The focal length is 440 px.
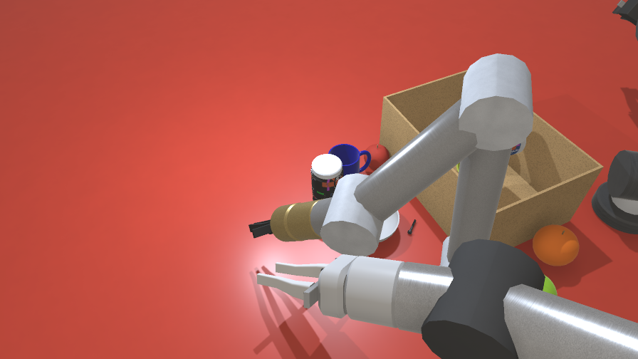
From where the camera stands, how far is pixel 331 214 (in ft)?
1.920

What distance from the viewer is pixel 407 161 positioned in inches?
21.74

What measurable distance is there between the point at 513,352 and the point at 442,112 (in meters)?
0.881

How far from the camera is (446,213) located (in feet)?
3.032

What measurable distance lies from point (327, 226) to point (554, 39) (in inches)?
50.54

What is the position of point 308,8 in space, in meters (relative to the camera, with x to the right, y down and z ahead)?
(-0.039, -0.644, 1.675)

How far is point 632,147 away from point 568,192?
41.4 centimetres

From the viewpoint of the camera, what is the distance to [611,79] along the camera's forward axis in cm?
130.9

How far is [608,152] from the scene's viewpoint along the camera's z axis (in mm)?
1107

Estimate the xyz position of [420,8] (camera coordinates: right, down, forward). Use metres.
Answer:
(0.376, -0.632, 1.643)

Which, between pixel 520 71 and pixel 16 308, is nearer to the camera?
pixel 520 71

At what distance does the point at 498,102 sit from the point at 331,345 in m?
0.528

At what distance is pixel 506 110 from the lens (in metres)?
0.484

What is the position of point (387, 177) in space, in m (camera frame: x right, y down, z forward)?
(0.087, -0.003, 0.565)

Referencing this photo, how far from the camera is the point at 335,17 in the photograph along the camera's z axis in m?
1.622

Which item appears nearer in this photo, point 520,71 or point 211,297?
point 520,71

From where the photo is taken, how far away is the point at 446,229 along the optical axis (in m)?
0.950

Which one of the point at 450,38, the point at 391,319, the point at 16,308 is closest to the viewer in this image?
the point at 391,319

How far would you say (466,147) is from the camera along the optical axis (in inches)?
20.85

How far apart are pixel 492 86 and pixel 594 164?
0.503 meters

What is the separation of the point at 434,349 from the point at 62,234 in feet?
2.982

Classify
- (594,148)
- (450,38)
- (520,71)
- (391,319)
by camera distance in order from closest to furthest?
(391,319), (520,71), (594,148), (450,38)

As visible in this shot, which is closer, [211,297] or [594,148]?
[211,297]
